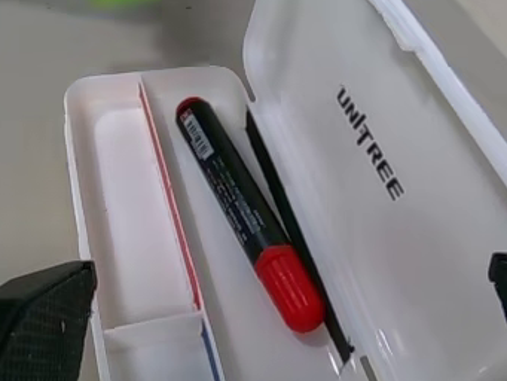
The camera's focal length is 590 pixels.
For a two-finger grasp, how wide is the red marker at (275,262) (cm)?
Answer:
approximately 1.7 centimetres
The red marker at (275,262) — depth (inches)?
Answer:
approximately 9.1 inches
